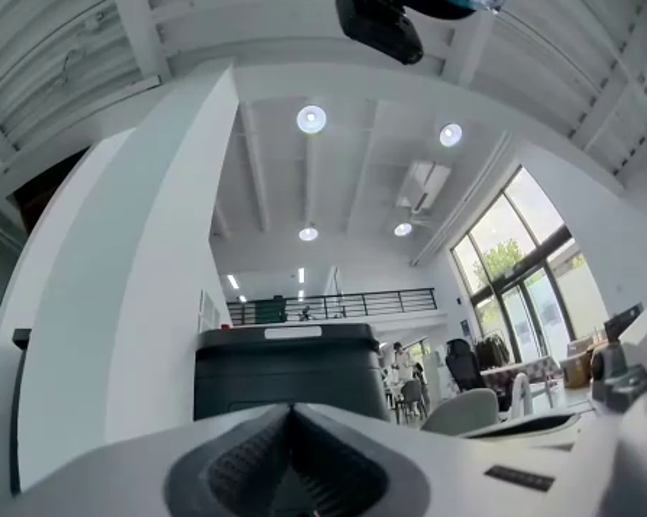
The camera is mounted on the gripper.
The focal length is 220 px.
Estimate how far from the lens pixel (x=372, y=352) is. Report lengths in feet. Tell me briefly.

Approximately 1.8ft.

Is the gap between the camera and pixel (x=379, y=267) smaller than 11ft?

No.

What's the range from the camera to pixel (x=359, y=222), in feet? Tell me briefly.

I'd estimate 21.8ft.

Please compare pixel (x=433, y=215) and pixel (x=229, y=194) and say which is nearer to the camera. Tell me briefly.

Pixel (x=229, y=194) is nearer the lens.

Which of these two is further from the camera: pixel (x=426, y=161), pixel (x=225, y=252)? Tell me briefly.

Pixel (x=225, y=252) is the farther one.

